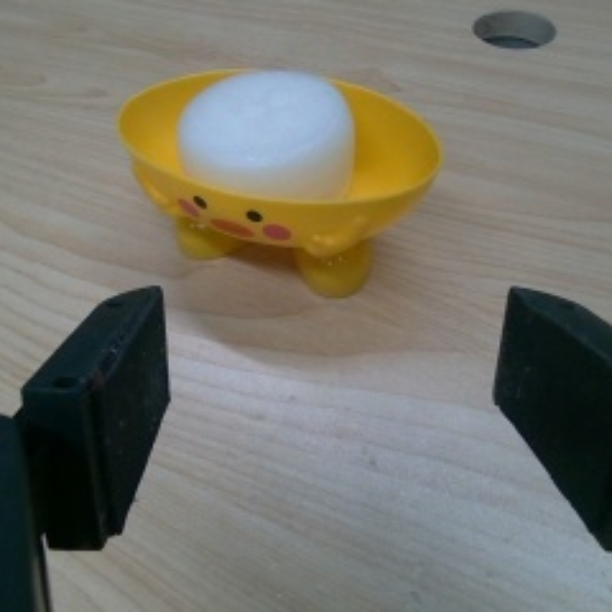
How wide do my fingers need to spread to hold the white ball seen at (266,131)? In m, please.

0.062 metres

